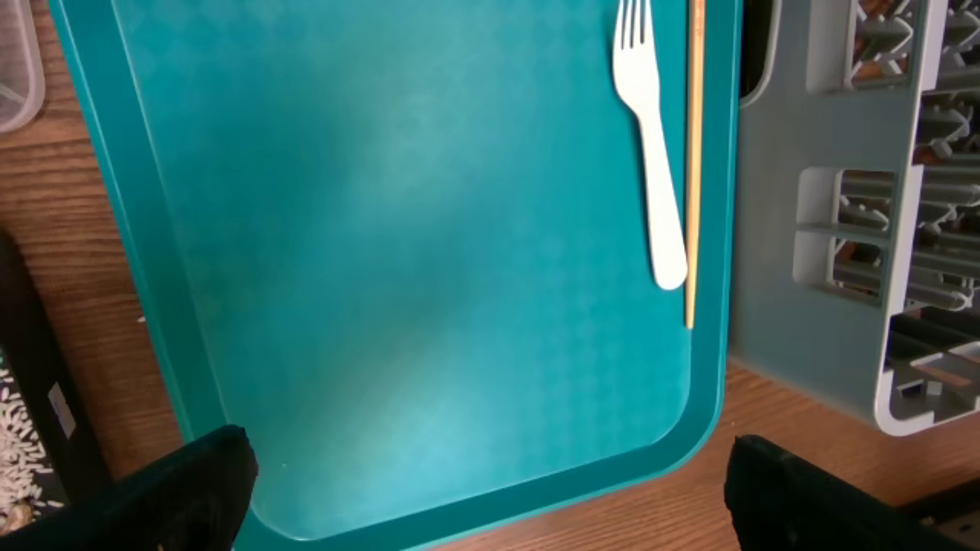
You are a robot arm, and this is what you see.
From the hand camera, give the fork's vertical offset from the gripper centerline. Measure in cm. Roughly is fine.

6 cm up.

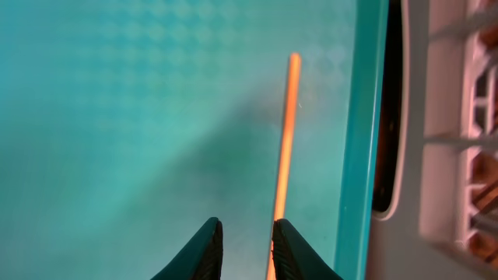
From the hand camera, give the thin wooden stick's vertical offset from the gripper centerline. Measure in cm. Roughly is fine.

5 cm up.

